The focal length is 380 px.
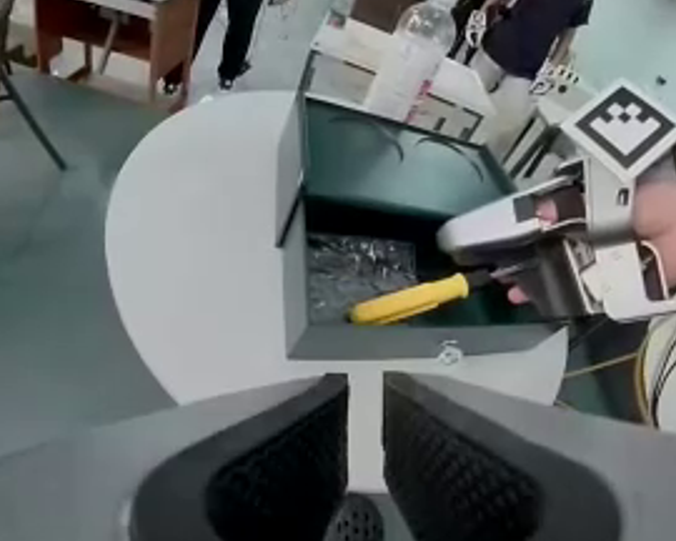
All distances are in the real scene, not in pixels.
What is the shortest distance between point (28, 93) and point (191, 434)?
5.922 ft

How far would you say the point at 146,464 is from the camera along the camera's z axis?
0.205 feet

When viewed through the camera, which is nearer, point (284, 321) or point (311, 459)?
point (311, 459)

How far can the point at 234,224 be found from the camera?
0.33m

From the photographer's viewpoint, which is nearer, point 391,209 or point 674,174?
point 674,174

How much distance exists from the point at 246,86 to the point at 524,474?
8.403 feet

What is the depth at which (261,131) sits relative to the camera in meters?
0.42

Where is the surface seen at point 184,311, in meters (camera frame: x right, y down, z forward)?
(-0.110, 0.032, 0.268)

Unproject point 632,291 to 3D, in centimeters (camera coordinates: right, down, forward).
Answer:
(18.6, 2.2, 20.5)

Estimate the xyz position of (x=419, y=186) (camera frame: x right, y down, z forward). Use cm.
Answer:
(7.6, -7.8, 34.1)

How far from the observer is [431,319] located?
33.7 cm

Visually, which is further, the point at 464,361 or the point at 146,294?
the point at 464,361

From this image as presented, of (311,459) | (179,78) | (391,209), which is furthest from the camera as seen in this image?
(179,78)

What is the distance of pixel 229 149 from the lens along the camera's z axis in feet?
1.25

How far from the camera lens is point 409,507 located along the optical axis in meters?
0.11

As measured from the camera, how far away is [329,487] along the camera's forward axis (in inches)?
4.43

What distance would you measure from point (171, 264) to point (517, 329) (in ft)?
0.92

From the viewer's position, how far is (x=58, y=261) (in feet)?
3.10

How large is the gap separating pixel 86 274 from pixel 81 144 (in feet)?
1.79

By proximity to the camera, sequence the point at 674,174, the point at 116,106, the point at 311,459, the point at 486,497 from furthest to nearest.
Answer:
the point at 116,106
the point at 674,174
the point at 311,459
the point at 486,497

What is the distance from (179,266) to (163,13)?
129.1 cm

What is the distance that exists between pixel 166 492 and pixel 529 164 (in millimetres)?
1198

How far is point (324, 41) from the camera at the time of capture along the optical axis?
110.1 centimetres
